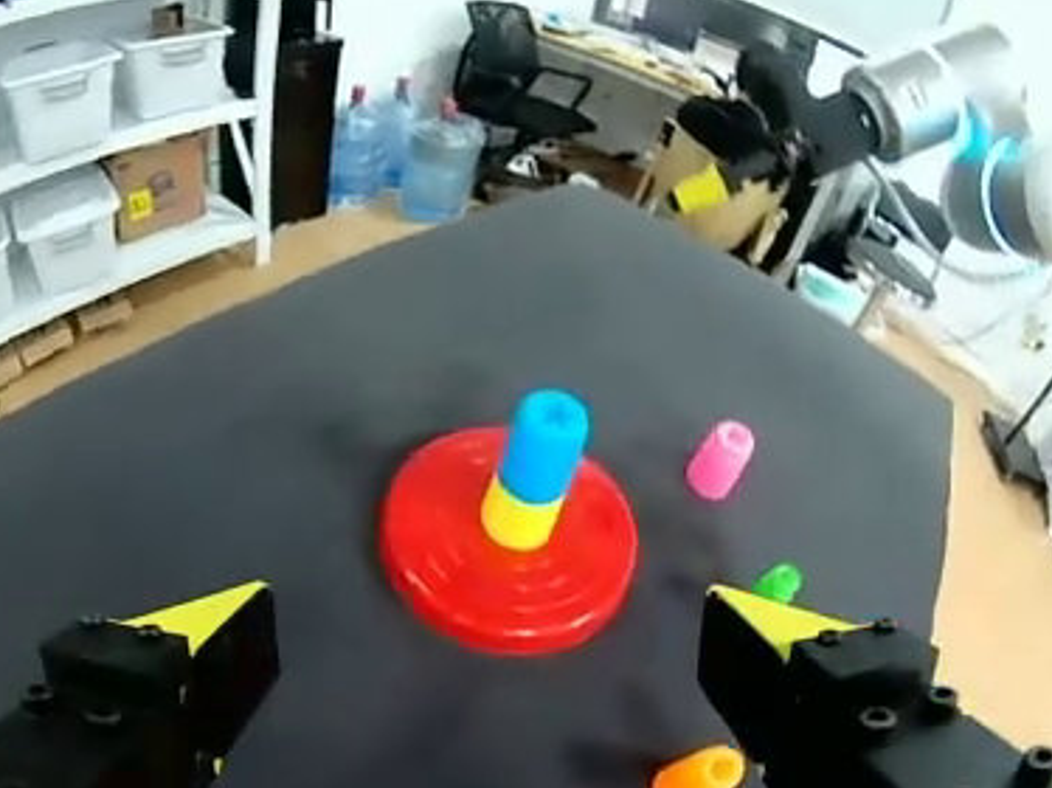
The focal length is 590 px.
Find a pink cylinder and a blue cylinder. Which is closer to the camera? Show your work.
Pink cylinder: pixel (724, 451), depth ~ 43.3 cm
Blue cylinder: pixel (549, 434), depth ~ 30.8 cm
Comparison: 30.8 < 43.3
Closer to the camera: blue cylinder
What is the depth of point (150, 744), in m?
0.062
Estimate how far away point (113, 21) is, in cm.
123.3
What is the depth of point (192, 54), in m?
1.203
